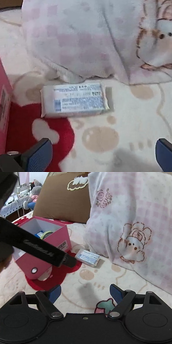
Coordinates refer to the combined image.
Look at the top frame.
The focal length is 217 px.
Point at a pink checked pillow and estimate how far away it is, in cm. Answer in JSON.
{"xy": [171, 0], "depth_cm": 26.8}
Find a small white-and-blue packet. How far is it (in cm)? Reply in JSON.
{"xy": [76, 100], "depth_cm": 28.3}
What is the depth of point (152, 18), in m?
0.265
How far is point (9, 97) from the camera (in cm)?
26.7
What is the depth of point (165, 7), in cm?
26.7
